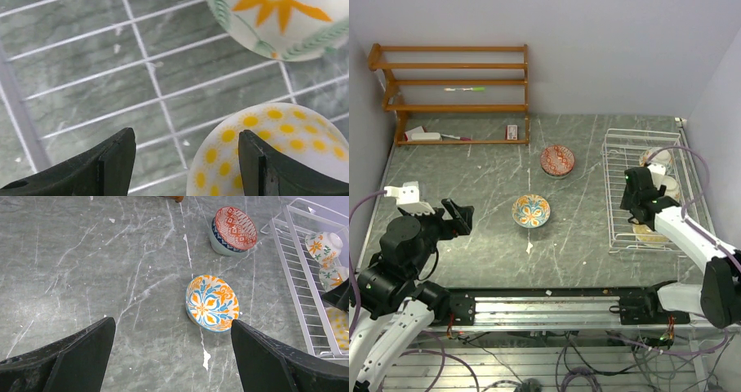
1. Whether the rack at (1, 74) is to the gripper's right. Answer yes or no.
No
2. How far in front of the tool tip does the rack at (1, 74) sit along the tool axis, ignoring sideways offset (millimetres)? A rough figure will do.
Roughly 70 mm
